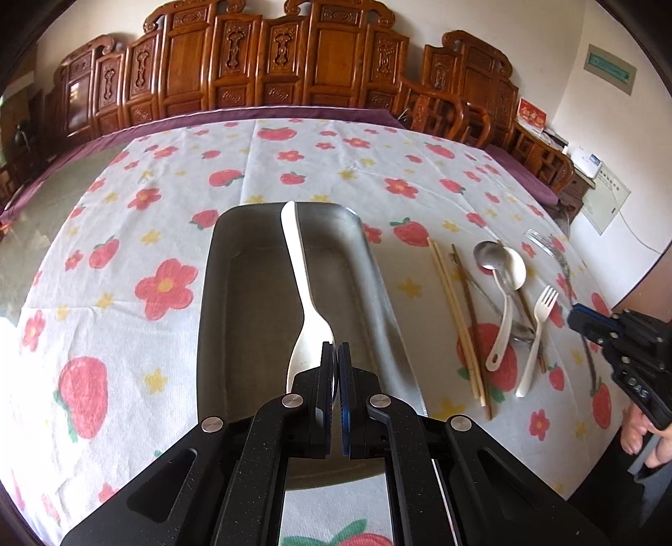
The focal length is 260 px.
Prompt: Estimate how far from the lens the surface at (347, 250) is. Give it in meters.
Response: Around 0.246 m.

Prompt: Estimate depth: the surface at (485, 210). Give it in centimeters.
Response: Around 38.4 cm.

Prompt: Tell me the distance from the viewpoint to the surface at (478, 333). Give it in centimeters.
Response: Around 22.7 cm.

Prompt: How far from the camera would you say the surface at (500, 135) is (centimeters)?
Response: Around 116.4 cm.

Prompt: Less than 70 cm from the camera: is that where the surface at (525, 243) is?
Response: Yes.

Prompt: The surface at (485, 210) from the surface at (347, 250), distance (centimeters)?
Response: Around 30.3 cm.

